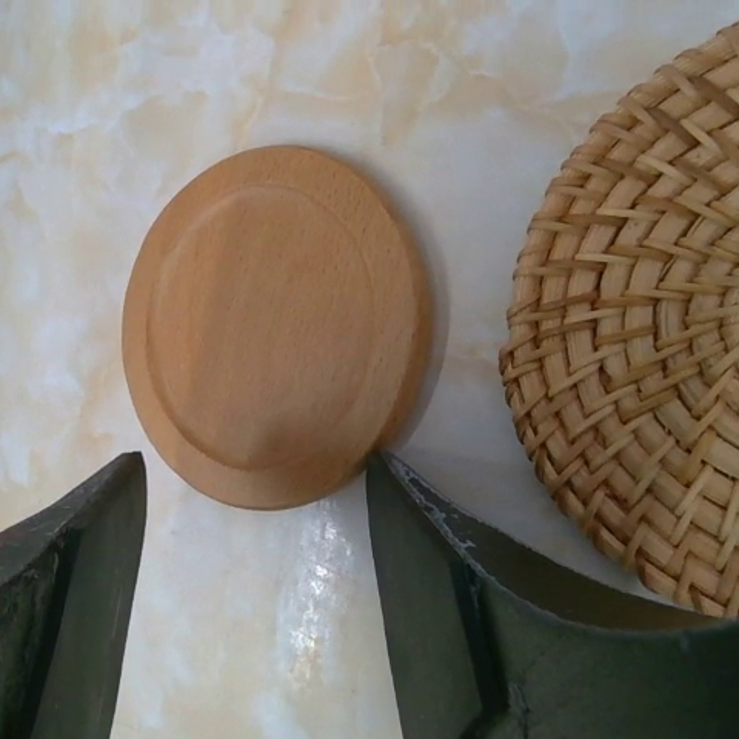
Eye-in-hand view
Horizontal move in the image needed to bring the woven coaster seen at <730, 308> to the round tan wooden coaster seen at <274, 325>: left.
the woven coaster seen at <730, 308> is the destination; in depth from the camera, the round tan wooden coaster seen at <274, 325> goes closer
